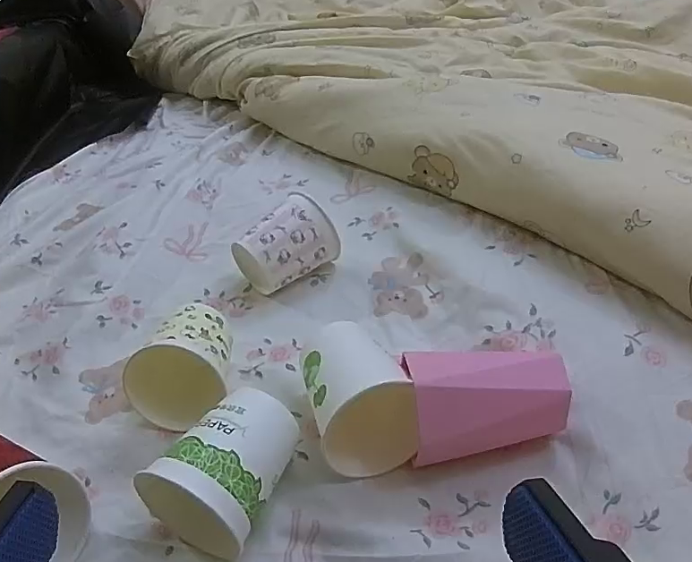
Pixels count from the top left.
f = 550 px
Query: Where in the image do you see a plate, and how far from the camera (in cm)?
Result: no plate visible
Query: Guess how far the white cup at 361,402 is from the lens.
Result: 28.7 centimetres
